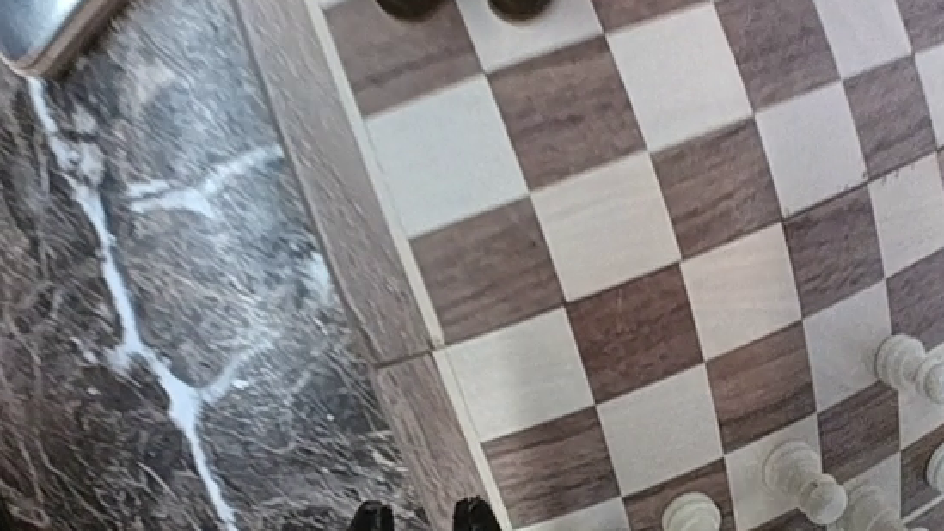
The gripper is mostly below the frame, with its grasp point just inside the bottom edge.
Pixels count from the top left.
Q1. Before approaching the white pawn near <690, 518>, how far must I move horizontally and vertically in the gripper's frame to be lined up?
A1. 7.2 cm to the right and 4.1 cm down

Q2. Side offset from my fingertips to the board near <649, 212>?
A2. 5.4 cm to the right

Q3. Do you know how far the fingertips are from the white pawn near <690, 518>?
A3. about 8.6 cm

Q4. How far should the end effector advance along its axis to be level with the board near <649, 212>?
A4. about 6.1 cm

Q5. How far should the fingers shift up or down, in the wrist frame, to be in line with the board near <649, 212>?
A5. 3.2 cm up

